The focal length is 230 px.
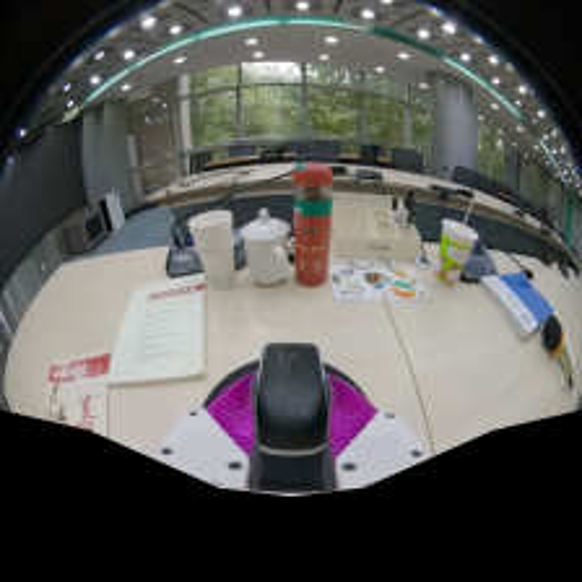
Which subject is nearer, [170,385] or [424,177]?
[170,385]

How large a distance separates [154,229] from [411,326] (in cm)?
341.0

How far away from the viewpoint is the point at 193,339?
32.6 cm

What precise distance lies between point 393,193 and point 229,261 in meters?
1.451

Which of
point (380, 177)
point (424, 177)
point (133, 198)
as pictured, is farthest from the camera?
point (133, 198)

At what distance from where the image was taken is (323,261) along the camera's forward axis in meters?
0.409

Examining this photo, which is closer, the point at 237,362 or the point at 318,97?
the point at 237,362

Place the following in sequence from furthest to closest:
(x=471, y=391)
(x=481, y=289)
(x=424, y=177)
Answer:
(x=424, y=177) → (x=481, y=289) → (x=471, y=391)

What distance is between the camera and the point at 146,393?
0.252m

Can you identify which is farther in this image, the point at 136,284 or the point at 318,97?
the point at 318,97

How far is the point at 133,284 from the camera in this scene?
0.469 meters

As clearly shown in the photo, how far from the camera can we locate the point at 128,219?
356.6 cm

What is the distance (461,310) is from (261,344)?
395 millimetres

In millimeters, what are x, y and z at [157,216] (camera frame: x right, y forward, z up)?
(-2341, 3317, 1281)

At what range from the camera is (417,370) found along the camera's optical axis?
27.8cm

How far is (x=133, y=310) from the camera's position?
379mm

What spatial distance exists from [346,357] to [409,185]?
1.555 meters

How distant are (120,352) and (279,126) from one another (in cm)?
500.0

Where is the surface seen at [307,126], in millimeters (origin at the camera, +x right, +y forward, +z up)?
(346, 3840, 3444)

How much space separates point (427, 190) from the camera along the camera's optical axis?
1355 millimetres

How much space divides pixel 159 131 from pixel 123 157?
98.0 cm

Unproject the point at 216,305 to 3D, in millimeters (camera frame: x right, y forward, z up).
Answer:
(-138, 405, -28)

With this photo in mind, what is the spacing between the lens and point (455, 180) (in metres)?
2.454
